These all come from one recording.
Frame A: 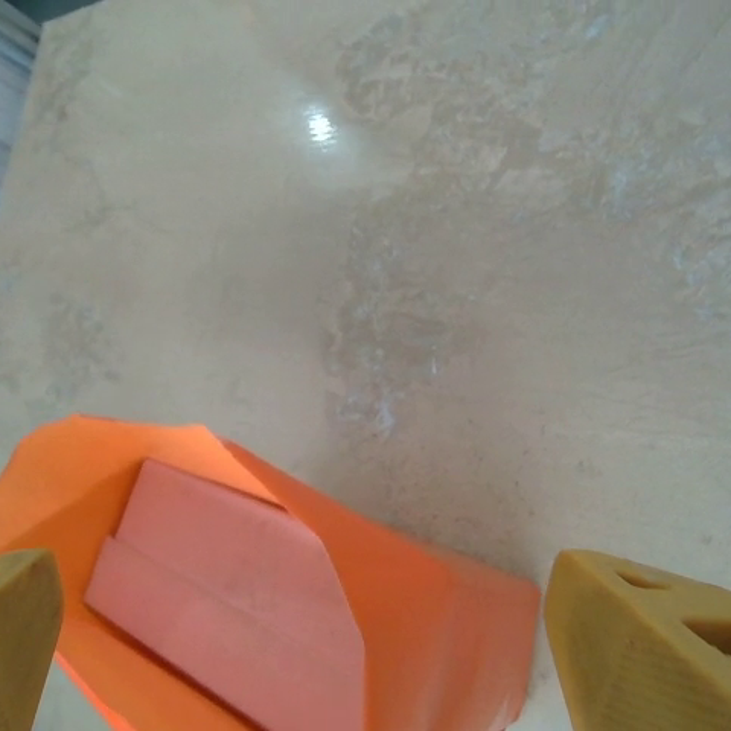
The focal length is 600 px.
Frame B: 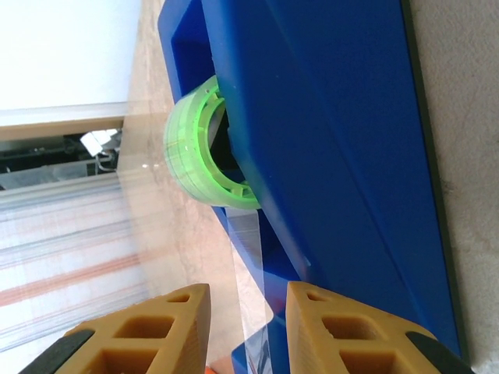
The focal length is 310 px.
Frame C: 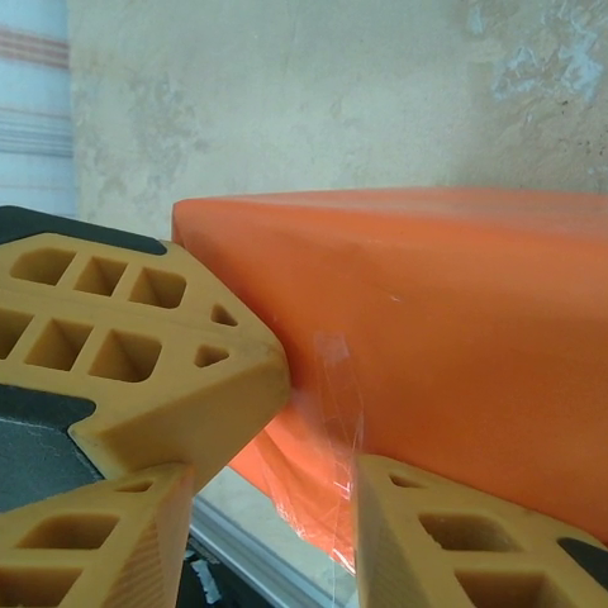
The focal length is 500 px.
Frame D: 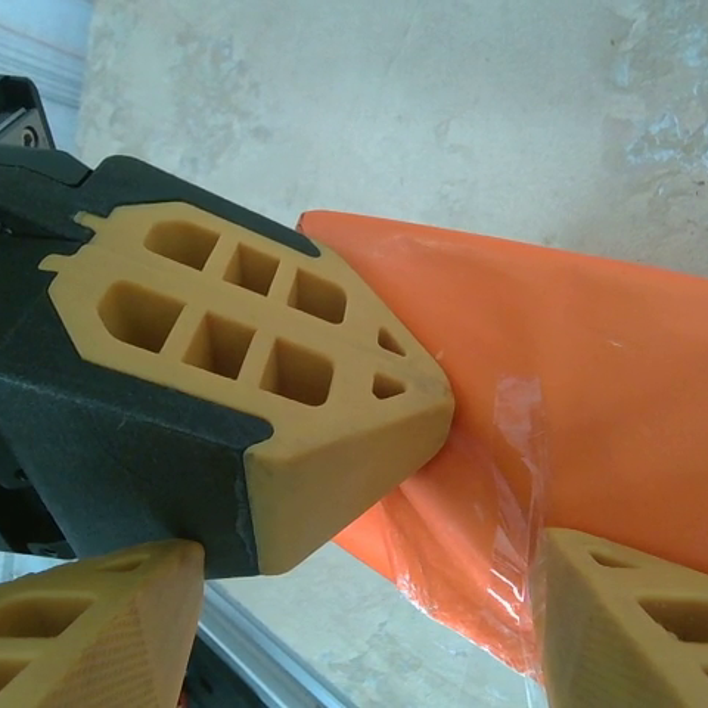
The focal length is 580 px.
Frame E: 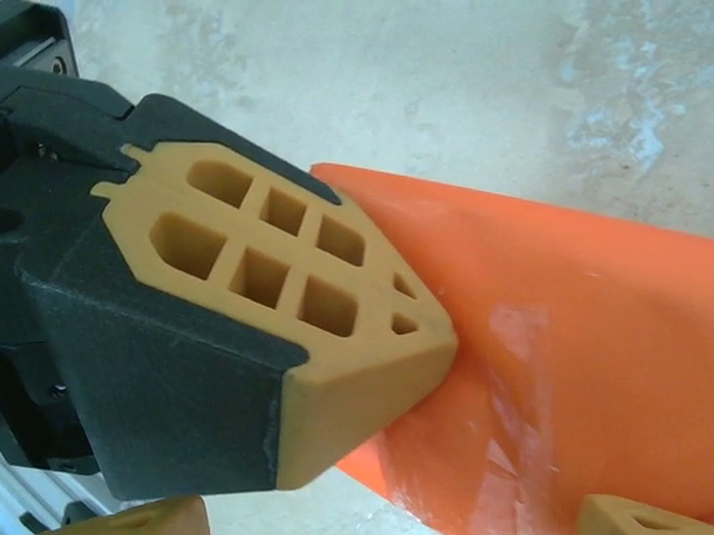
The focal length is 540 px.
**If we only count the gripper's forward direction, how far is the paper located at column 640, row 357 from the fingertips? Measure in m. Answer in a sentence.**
Counting only the direction the gripper points, the paper located at column 640, row 357 is ahead of the jaw tips by 0.010 m.

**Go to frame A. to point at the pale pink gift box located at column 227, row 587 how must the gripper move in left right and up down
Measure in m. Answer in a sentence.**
For the TCP to aim directly at the pale pink gift box located at column 227, row 587, the required in-plane correction is 0.029 m to the left and 0.103 m down.

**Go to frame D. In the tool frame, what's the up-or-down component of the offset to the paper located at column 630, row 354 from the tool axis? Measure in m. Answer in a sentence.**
The gripper-frame vertical offset from the gripper line to the paper located at column 630, row 354 comes out to 0.033 m up.

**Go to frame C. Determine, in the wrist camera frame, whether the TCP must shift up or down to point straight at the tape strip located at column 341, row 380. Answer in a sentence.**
In the wrist camera frame, the gripper points at the tape strip located at column 341, row 380 by going up.

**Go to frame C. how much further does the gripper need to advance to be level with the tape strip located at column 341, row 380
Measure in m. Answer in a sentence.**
The forward distance from the fingertips along the gripper's pointing direction to the tape strip located at column 341, row 380 is 0.008 m.

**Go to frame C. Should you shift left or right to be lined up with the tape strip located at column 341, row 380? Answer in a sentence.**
The lateral correction needed for the tape strip located at column 341, row 380 is to the right.

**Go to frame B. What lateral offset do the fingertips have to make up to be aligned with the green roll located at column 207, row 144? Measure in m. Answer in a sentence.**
The horizontal offset in the image from the tool tip to the green roll located at column 207, row 144 is 0.012 m to the left.

